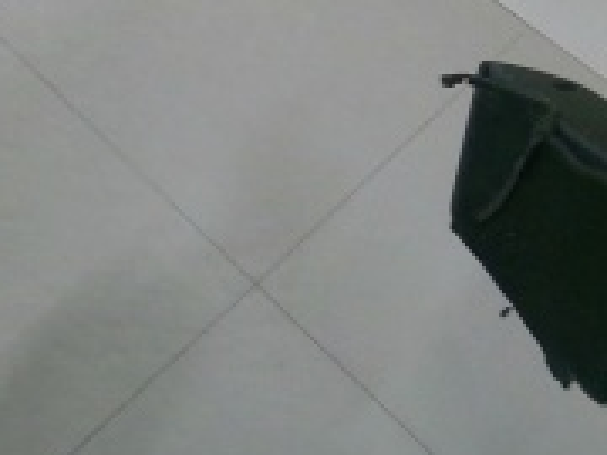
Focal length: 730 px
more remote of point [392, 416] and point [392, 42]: point [392, 42]
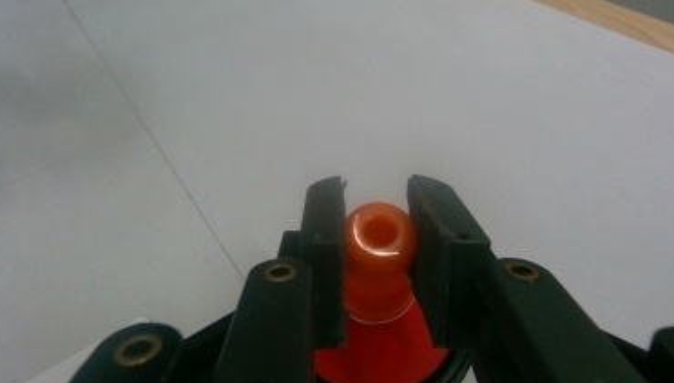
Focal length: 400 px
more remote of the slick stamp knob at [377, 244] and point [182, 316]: point [182, 316]
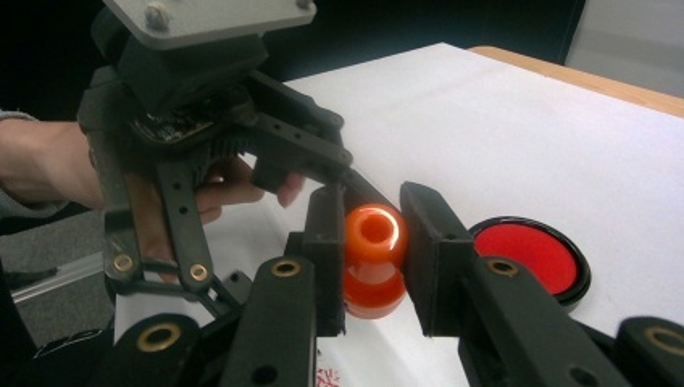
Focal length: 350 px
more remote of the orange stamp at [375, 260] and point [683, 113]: point [683, 113]
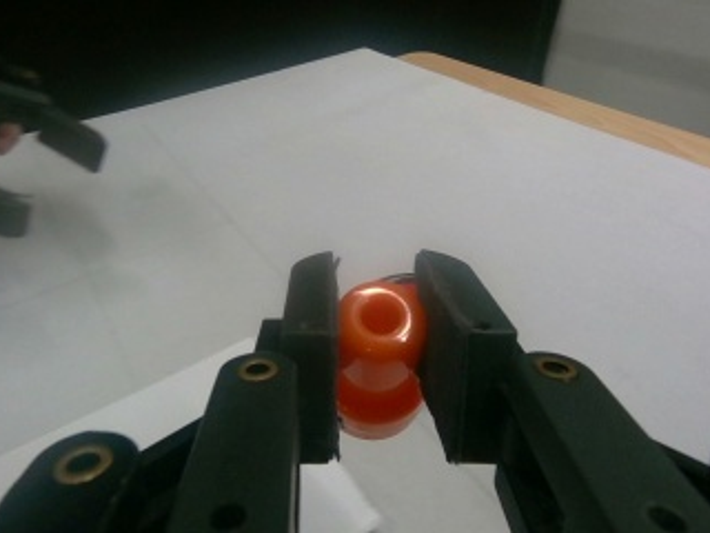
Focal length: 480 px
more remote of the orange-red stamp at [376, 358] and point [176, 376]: point [176, 376]
